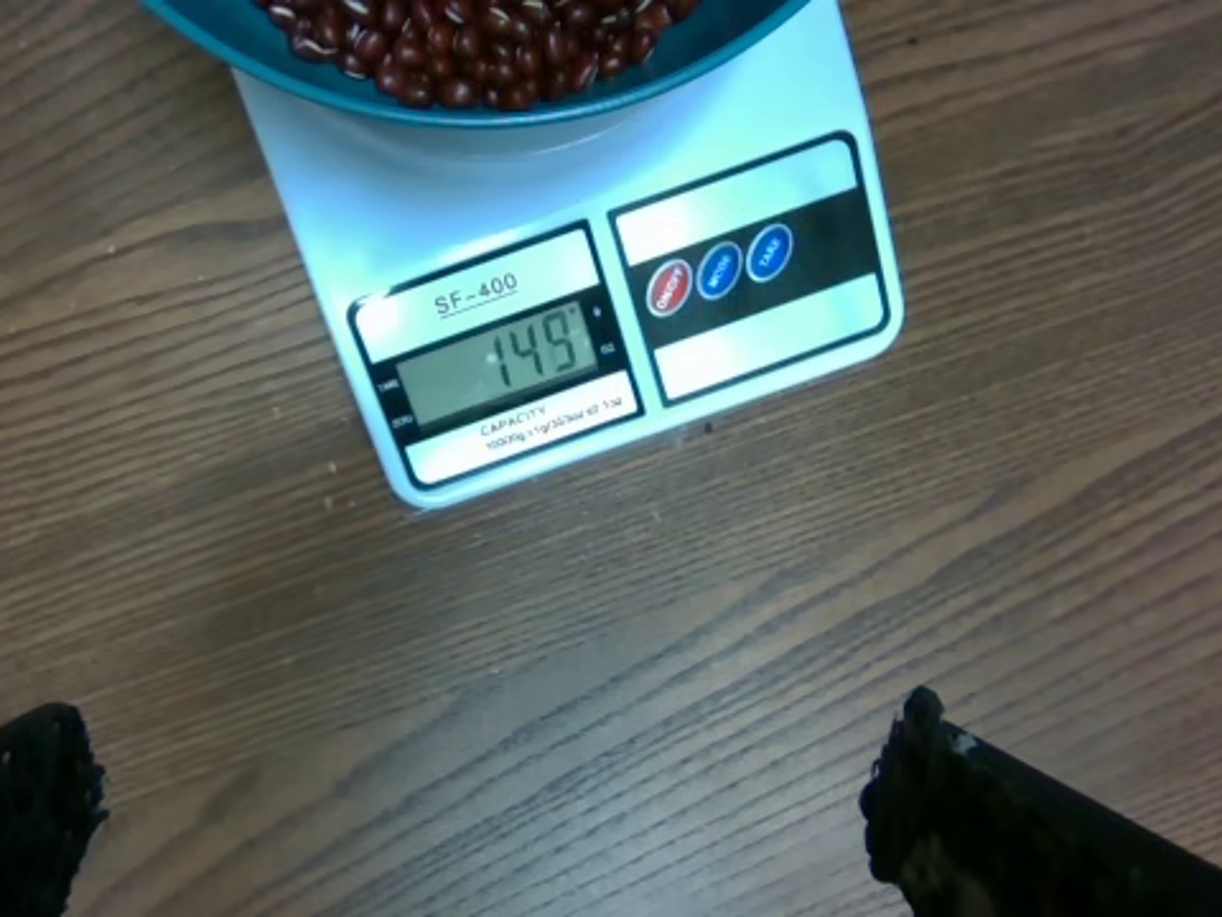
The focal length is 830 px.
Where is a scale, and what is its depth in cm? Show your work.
Pixel: (609, 271)
Edges: (320, 296), (870, 148)
Size in pixels = sqrt((870 - 320)^2 + (296 - 148)^2) = 570 px
Actual size ≈ 15.2 cm
Depth = focal length * actual size / size in pixels = 830 * 15.2 / 570 = 22.1 cm
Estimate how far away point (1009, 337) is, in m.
0.249
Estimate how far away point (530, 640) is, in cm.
25.8
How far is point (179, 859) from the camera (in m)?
0.265
